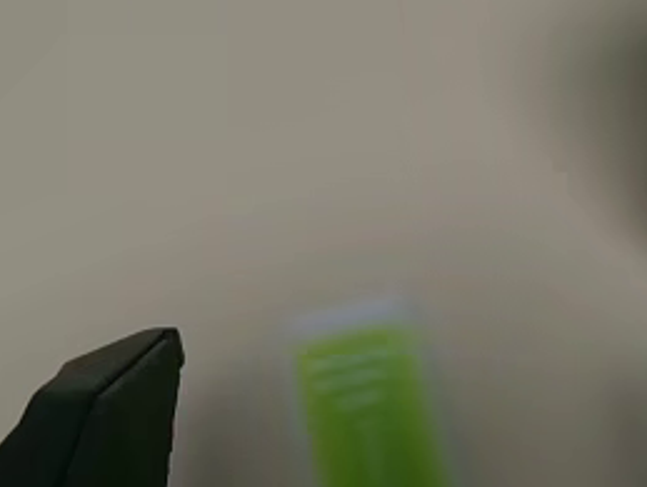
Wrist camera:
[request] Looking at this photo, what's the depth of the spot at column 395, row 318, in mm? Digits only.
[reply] 168
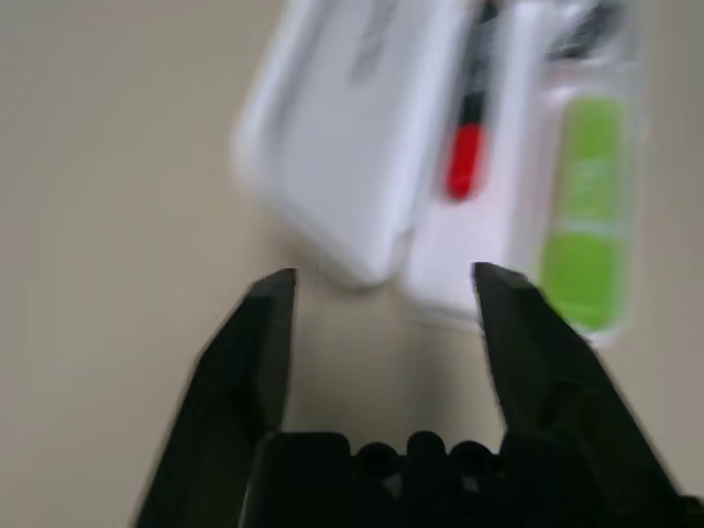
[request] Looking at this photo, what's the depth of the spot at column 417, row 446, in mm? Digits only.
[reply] 66
